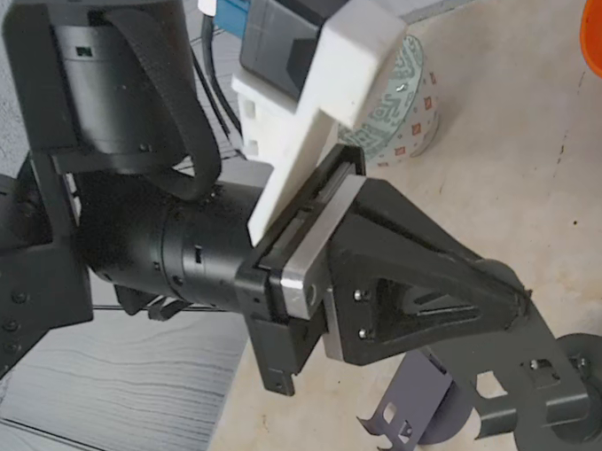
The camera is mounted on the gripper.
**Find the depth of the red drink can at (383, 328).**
I'd need a view that shows the red drink can, and this one doesn't.

**I'd like the distance from the camera to the dark grey phone stand at (591, 412).**
~26.2 cm

